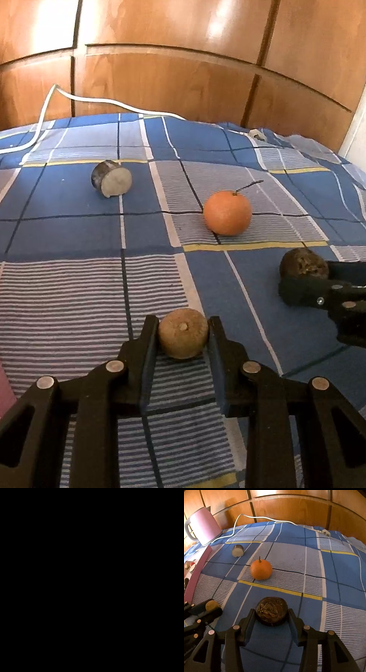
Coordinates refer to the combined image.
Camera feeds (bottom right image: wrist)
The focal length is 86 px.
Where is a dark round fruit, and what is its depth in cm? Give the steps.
Pixel: (272, 611)
Edges: (255, 611), (288, 611)
Size in the image = 288 - 255 = 33 px
Actual size ~ 4.1 cm
Depth = focal length * actual size / size in the image = 86 * 4.1 / 33 = 10.7 cm
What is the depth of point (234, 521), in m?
0.384
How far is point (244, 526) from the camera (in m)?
0.361
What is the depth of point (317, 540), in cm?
20.5
